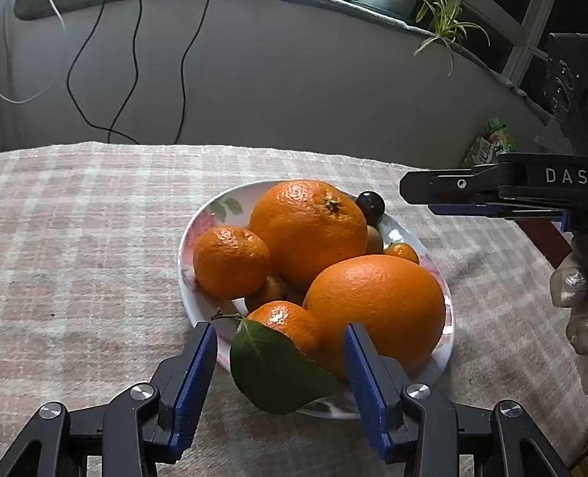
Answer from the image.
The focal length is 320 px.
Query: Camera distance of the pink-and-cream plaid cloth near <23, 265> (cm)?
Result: 16.1
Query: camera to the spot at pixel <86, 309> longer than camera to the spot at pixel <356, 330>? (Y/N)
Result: Y
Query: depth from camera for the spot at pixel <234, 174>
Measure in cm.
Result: 29.6
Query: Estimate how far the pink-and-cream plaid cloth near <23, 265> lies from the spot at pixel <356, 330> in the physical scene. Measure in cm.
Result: 21.1
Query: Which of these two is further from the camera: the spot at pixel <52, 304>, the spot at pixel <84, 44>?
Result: spot at pixel <84, 44>
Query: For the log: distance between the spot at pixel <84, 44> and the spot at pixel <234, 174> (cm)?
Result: 38.8
